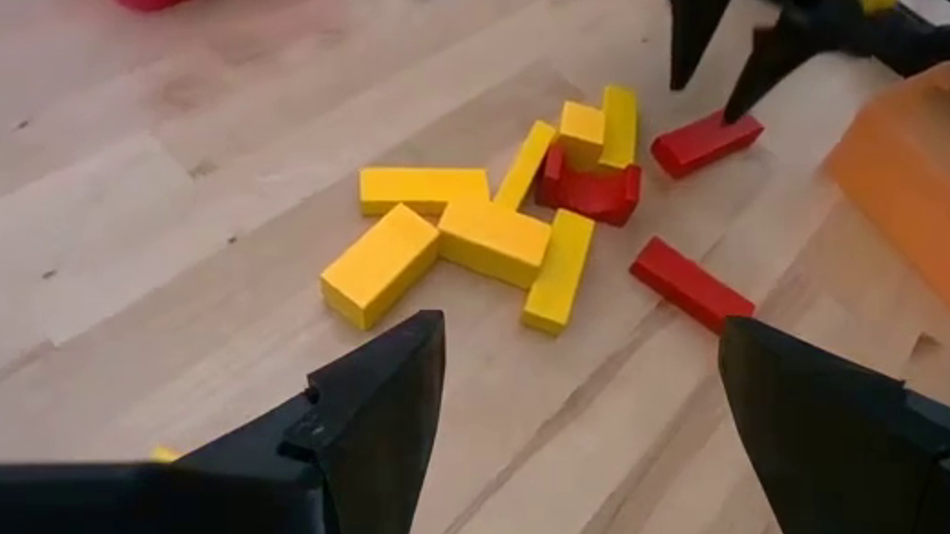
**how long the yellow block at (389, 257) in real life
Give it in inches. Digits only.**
2.5

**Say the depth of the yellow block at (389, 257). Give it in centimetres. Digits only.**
30.7

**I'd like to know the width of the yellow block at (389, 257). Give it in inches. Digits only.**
1.4

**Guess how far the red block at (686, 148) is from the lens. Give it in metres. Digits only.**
0.414

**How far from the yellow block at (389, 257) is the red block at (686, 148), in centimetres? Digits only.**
22.5

